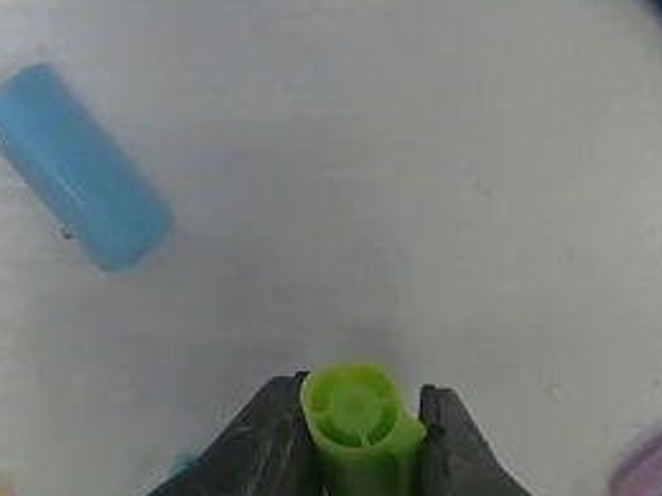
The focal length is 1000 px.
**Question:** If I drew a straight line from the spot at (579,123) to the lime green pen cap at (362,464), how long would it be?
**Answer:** 3 in

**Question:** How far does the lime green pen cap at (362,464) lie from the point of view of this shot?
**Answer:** 5 in

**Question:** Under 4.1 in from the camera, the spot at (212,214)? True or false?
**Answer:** False

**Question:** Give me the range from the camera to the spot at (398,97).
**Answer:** 6 in

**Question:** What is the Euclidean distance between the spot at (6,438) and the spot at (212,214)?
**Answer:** 2 in

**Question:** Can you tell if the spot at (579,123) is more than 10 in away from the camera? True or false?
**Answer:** False

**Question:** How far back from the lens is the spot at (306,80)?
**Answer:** 6 in

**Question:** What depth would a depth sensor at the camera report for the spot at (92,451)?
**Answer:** 7 in

